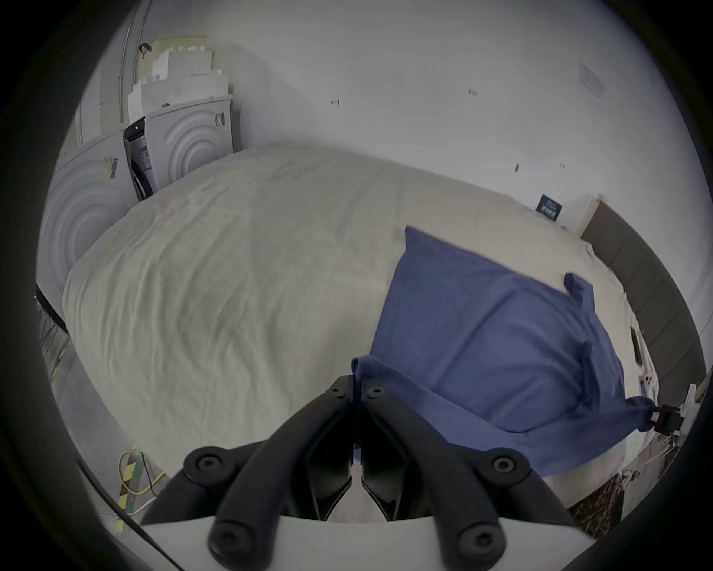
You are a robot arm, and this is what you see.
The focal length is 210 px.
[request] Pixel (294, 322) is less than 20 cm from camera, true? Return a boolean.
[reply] False
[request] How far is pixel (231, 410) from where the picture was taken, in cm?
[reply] 16.7 cm.
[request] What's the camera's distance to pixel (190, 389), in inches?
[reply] 6.6 in.
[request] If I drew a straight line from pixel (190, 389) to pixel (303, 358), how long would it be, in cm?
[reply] 14.2 cm.
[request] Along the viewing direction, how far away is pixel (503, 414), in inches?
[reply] 7.4 in.
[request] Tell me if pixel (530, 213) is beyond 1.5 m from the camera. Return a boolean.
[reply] False
